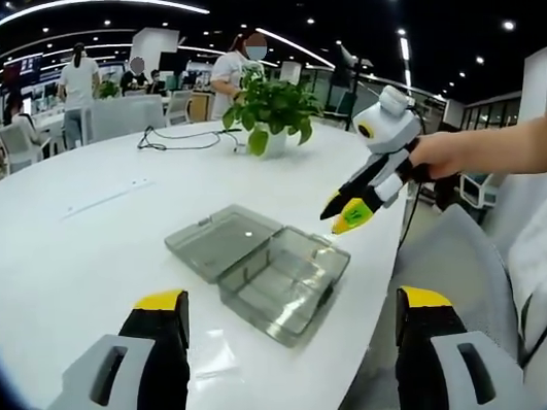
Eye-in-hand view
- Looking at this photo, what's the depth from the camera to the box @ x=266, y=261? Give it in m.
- 0.320 m.
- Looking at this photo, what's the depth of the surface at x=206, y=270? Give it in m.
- 0.264 m.
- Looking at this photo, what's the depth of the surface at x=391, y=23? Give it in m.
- 2.405 m.
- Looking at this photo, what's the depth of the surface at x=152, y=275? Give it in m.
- 0.268 m.
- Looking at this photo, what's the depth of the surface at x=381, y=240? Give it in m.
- 0.418 m.
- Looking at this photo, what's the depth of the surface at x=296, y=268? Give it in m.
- 0.327 m.
